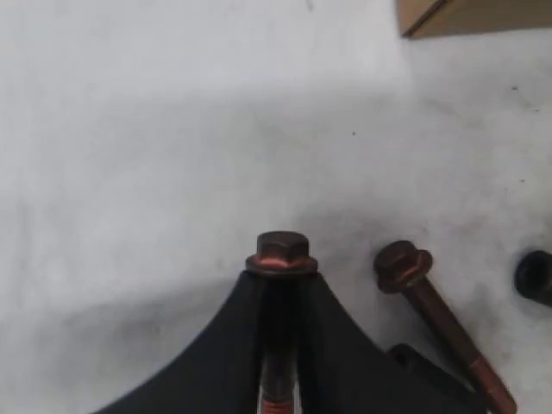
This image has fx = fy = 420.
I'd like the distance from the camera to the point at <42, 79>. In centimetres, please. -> 13.3 centimetres.
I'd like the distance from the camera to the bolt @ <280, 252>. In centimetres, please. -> 10.8 centimetres.
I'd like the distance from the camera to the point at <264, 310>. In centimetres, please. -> 10.2 centimetres.
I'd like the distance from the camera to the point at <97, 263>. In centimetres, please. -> 13.5 centimetres.
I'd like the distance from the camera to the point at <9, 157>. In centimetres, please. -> 13.1 centimetres.
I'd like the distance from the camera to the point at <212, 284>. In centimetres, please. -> 14.0 centimetres.
